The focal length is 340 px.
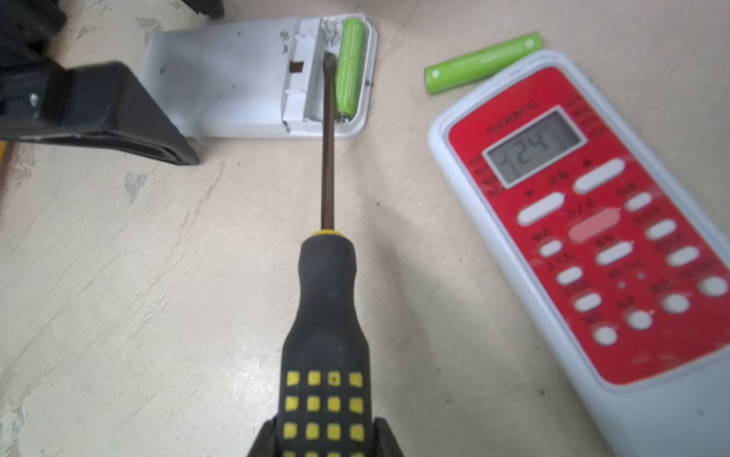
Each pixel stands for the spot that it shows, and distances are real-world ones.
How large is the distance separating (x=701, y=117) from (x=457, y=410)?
12.7 centimetres

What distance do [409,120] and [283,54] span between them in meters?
0.065

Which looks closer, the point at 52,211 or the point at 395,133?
the point at 395,133

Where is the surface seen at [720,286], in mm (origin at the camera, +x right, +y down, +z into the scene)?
(95, 15, 104)

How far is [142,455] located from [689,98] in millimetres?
264

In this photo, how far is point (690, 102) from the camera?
0.135 m

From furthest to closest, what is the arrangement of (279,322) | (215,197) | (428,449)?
(215,197) → (279,322) → (428,449)

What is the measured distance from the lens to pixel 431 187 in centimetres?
14.7

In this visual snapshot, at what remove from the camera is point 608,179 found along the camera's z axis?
0.383 feet

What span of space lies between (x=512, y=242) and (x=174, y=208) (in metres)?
0.163

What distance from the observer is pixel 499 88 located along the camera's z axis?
0.134m

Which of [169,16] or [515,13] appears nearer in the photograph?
[515,13]

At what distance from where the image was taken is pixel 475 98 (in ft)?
0.441

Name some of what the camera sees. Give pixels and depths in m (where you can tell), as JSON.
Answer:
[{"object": "black-and-yellow screwdriver handle", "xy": [325, 319]}, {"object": "battery", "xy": [350, 65], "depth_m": 0.154}, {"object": "red-faced remote", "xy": [601, 247], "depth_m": 0.113}]

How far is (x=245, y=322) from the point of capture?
150mm

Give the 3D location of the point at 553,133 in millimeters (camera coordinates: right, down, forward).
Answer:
(62, -29, 125)

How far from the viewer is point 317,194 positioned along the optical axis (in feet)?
0.516

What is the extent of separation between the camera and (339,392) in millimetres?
77
